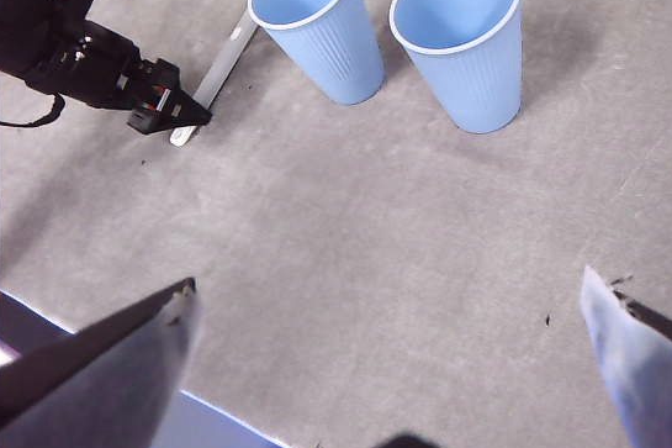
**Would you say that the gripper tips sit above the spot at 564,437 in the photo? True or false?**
true

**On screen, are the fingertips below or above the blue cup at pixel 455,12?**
below

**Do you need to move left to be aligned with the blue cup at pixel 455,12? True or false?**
false

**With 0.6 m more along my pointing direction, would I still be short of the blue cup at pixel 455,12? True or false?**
false

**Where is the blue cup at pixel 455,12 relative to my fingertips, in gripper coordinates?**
right 0.041 m / up 0.045 m / forward 0.293 m

